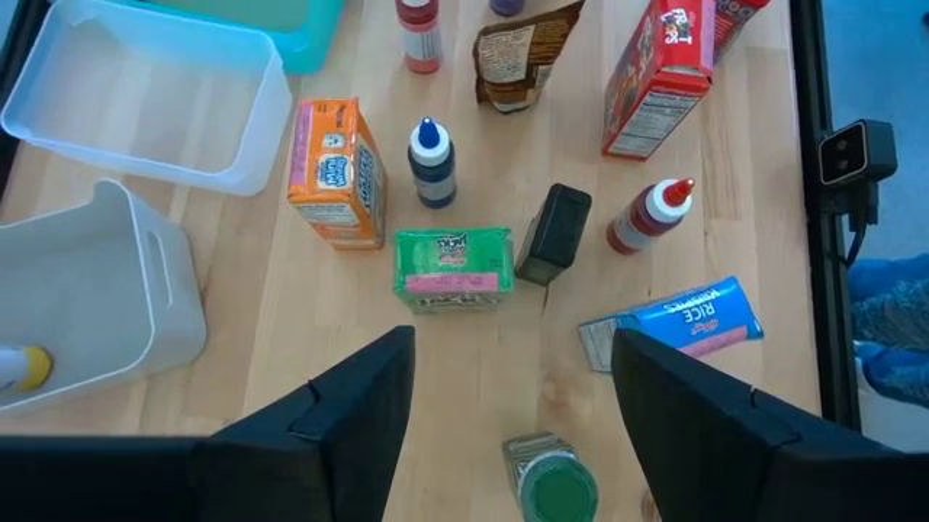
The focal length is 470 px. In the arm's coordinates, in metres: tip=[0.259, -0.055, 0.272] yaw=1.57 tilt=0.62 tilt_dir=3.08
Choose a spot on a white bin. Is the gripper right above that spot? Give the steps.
White bin: pixel (97, 282)
Where the gripper would land: (469, 380)
Error right in the image: about -0.312 m
Error up in the image: about 0.080 m
Image right, in the arm's axes = (cos(yaw), sin(yaw)) = (cos(1.57), sin(1.57)) = (0.001, 1.000)
Image up, in the arm's axes = (-sin(yaw), cos(yaw)) = (-1.000, 0.001)
Move = error right * image right + error up * image up = -0.312 * (0.001, 1.000) + 0.080 * (-1.000, 0.001) = (-0.080, -0.312) m
New position = tip + move = (0.259, -0.055) + (-0.080, -0.312) = (0.179, -0.367) m
Distance to move = sqrt((-0.080)^2 + (-0.312)^2) = 0.322 m
Lined up (within 0.02 m)? 0.322 >= 0.02, so no
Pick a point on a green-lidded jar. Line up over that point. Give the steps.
Green-lidded jar: pixel (553, 483)
Where the gripper would land: (469, 380)
Error right in the image: about 0.044 m
Error up in the image: about -0.060 m
Image right, in the arm's axes = (cos(yaw), sin(yaw)) = (cos(1.57), sin(1.57)) = (0.001, 1.000)
Image up, in the arm's axes = (-sin(yaw), cos(yaw)) = (-1.000, 0.001)
Move = error right * image right + error up * image up = 0.044 * (0.001, 1.000) + (-0.060) * (-1.000, 0.001) = (0.060, 0.044) m
New position = tip + move = (0.259, -0.055) + (0.060, 0.044) = (0.319, -0.011) m
Distance to move = sqrt(0.060^2 + 0.044^2) = 0.074 m
Already lined up (within 0.02 m)? 0.074 >= 0.02, so no
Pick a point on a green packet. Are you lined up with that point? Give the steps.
Green packet: pixel (453, 268)
Where the gripper would land: (469, 380)
Error right in the image: about -0.014 m
Error up in the image: about 0.060 m
Image right, in the arm's axes = (cos(yaw), sin(yaw)) = (cos(1.57), sin(1.57)) = (0.001, 1.000)
Image up, in the arm's axes = (-sin(yaw), cos(yaw)) = (-1.000, 0.001)
Move = error right * image right + error up * image up = -0.014 * (0.001, 1.000) + 0.060 * (-1.000, 0.001) = (-0.060, -0.014) m
New position = tip + move = (0.259, -0.055) + (-0.060, -0.014) = (0.199, -0.069) m
Distance to move = sqrt((-0.060)^2 + (-0.014)^2) = 0.062 m
Lined up (within 0.02 m)? 0.062 >= 0.02, so no
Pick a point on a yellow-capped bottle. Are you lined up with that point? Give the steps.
Yellow-capped bottle: pixel (23, 360)
Where the gripper would land: (469, 380)
Error right in the image: about -0.337 m
Error up in the image: about 0.014 m
Image right, in the arm's axes = (cos(yaw), sin(yaw)) = (cos(1.57), sin(1.57)) = (0.001, 1.000)
Image up, in the arm's axes = (-sin(yaw), cos(yaw)) = (-1.000, 0.001)
Move = error right * image right + error up * image up = -0.337 * (0.001, 1.000) + 0.014 * (-1.000, 0.001) = (-0.014, -0.337) m
New position = tip + move = (0.259, -0.055) + (-0.014, -0.337) = (0.245, -0.392) m
Distance to move = sqrt((-0.014)^2 + (-0.337)^2) = 0.337 m
Lined up (within 0.02 m)? 0.337 >= 0.02, so no
